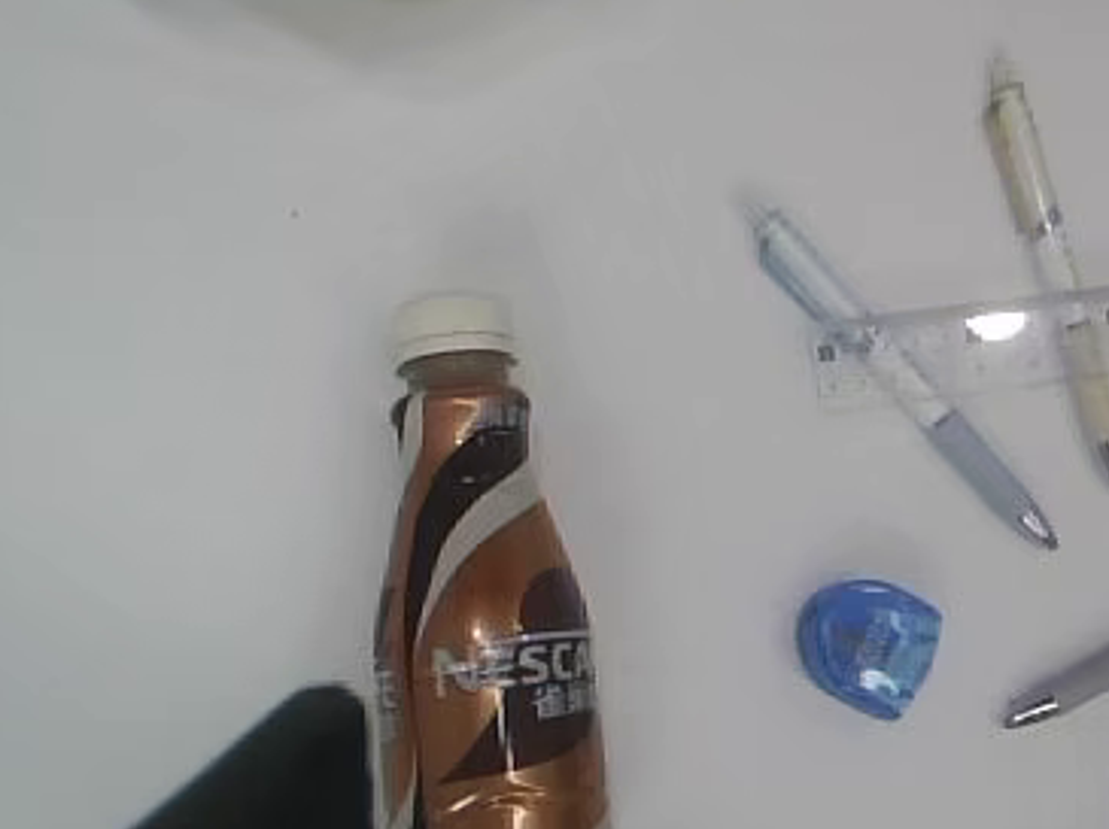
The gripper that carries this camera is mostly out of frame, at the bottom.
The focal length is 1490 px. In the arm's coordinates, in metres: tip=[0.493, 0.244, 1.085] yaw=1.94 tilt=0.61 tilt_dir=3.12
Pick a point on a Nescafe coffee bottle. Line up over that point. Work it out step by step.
Nescafe coffee bottle: at (487, 687)
Spot straight below the gripper: (460, 710)
Error right in the image ≈ 0.005 m
Error up in the image ≈ 0.005 m
Image right, in the arm's axes = (cos(yaw), sin(yaw)) = (cos(1.94), sin(1.94)) = (-0.361, 0.933)
Image up, in the arm's axes = (-sin(yaw), cos(yaw)) = (-0.933, -0.361)
Move = error right * image right + error up * image up = 0.005 * (-0.361, 0.933) + 0.005 * (-0.933, -0.361) = (-0.006, 0.003) m
New position = tip + move = (0.493, 0.244) + (-0.006, 0.003) = (0.487, 0.247) m
Length of the move = sqrt((-0.006)^2 + 0.003^2) = 0.007 m
Lined up before the move (within 0.02 m)? 0.007 < 0.02, so yes
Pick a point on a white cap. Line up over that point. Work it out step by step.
White cap: at (439, 323)
Spot straight below the gripper: (460, 710)
Error right in the image ≈ -0.009 m
Error up in the image ≈ 0.101 m
Image right, in the arm's axes = (cos(yaw), sin(yaw)) = (cos(1.94), sin(1.94)) = (-0.361, 0.933)
Image up, in the arm's axes = (-sin(yaw), cos(yaw)) = (-0.933, -0.361)
Move = error right * image right + error up * image up = -0.009 * (-0.361, 0.933) + 0.101 * (-0.933, -0.361) = (-0.091, -0.045) m
New position = tip + move = (0.493, 0.244) + (-0.091, -0.045) = (0.402, 0.199) m
Length of the move = sqrt((-0.091)^2 + (-0.045)^2) = 0.102 m
Lined up before the move (within 0.02 m)? 0.102 >= 0.02, so no
